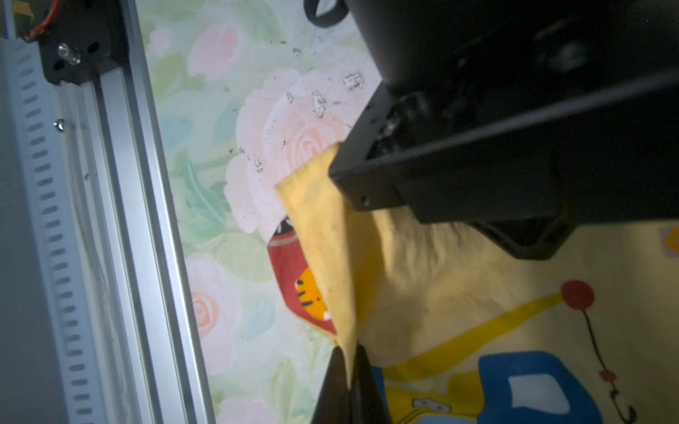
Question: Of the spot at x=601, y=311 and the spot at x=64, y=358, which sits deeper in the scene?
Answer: The spot at x=64, y=358.

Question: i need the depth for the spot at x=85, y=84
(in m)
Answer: 0.191 m.

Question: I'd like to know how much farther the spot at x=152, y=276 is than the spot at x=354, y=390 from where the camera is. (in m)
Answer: 0.109 m.

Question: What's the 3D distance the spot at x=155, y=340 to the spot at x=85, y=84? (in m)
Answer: 0.199 m.

